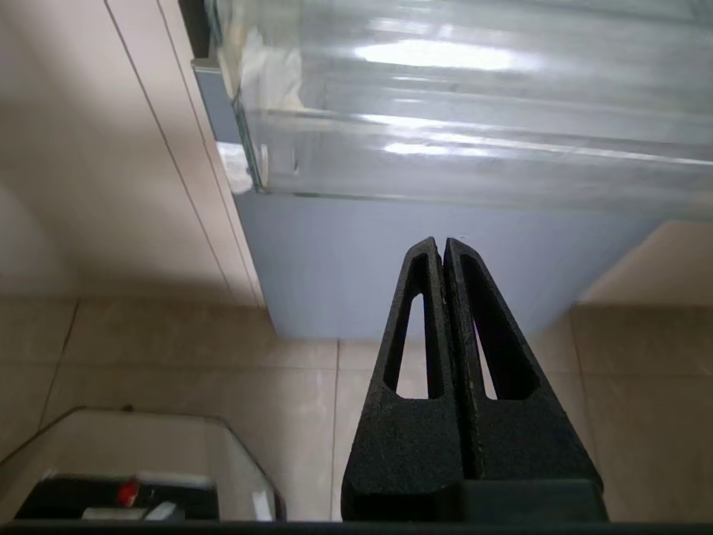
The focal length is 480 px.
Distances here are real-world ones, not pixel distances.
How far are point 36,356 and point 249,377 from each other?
0.48 metres

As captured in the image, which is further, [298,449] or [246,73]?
[298,449]

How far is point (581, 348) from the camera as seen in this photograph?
113.9 centimetres

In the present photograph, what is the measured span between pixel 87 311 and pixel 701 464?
1459 millimetres

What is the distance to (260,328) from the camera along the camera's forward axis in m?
1.15

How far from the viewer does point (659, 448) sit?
3.394 ft

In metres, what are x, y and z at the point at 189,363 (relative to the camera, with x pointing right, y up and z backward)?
(-0.373, -0.218, -1.124)

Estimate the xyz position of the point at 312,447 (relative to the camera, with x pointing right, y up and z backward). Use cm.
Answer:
(-9.2, -38.6, -103.9)

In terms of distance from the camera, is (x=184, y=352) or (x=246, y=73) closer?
(x=246, y=73)

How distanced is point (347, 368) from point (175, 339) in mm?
404

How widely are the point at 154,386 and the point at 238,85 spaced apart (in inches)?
37.25

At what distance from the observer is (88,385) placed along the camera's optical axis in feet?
3.63

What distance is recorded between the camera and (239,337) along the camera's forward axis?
3.764 feet

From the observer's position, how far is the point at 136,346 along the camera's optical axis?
1144 mm

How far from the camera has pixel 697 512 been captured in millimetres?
974

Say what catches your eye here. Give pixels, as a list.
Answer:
- clear fridge drawer [518, 160]

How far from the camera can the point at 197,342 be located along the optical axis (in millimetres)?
1148

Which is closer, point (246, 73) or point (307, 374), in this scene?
point (246, 73)
